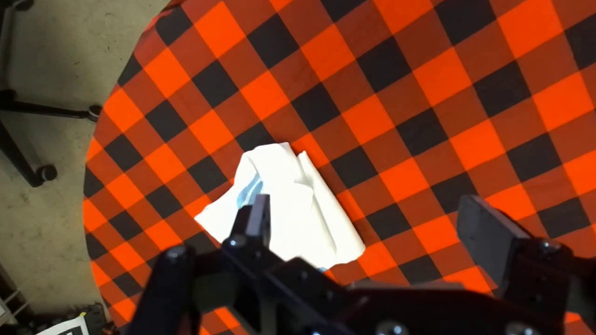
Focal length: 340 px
> What's the depth to the towel @ (288,205)?
Roughly 16.5 in
> Check the photo: how much farther is pixel (136,200) than pixel (463,80)?
Roughly 5.7 in
> How far away from the viewer does pixel (190,241) sit?
Roughly 19.4 in
> Need depth of pixel (493,253) from the camera.
Roughly 5.3 in
> Please estimate how far pixel (190,241) lies from pixel (43,80).
Roughly 50.7 in
